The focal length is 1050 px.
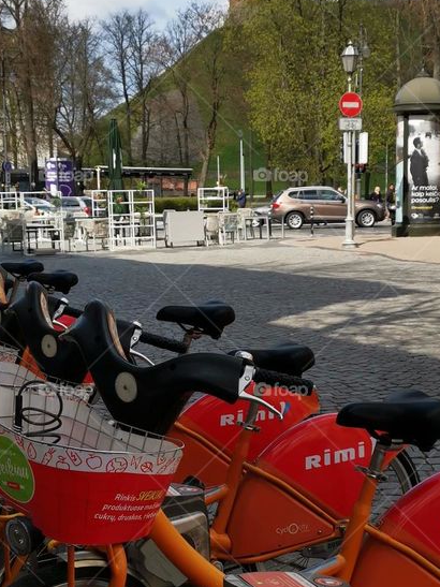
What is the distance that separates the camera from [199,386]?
235 cm

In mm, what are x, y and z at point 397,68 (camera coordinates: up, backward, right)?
(11051, -51529, 8734)

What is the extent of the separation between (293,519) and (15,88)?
132 feet

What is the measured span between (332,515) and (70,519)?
1.45 m

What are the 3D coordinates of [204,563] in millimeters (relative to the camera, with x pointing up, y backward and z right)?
(-644, -2476, -37)

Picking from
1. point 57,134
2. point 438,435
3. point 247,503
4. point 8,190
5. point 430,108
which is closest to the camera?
point 438,435

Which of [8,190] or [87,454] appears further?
[8,190]

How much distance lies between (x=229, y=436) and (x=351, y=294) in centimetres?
1127

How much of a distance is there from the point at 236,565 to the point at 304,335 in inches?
289

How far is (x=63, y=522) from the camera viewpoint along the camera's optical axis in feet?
7.24

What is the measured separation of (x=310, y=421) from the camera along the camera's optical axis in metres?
3.54

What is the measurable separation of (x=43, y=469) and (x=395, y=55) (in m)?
53.9

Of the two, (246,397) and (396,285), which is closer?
(246,397)

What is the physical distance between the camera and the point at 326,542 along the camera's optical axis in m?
3.49

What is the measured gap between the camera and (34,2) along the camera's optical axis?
3957 centimetres

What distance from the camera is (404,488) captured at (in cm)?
409

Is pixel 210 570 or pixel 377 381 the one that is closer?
pixel 210 570

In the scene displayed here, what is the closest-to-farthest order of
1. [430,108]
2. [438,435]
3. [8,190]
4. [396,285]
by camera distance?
[438,435]
[396,285]
[430,108]
[8,190]

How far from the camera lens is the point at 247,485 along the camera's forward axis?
342 cm

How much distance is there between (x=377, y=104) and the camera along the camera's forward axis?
53606mm

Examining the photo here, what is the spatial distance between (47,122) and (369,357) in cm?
4229

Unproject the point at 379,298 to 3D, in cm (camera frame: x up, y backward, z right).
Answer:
(-8, -1438, 220)

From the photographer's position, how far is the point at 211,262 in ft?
72.5
